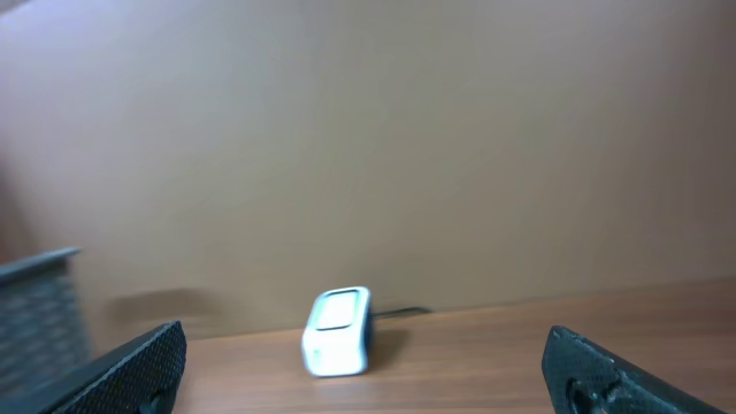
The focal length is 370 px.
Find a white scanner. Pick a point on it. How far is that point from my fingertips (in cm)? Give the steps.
Where the fingertips would meet: at (363, 342), depth ~ 9.5 cm
White scanner: at (338, 331), depth ~ 54.4 cm
Ahead = object depth - fingertip depth = 54.4 - 9.5 = 44.9 cm
Right of the fingertips ~ -3.8 cm
Down from the fingertips ~ 14.9 cm
Total distance = sqrt(ahead**2 + right**2 + down**2) = sqrt(44.9**2 + (-3.8)**2 + 14.9**2) = 47.5 cm
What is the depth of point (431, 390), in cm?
46.1
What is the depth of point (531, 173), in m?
0.563
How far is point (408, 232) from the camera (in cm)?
63.7
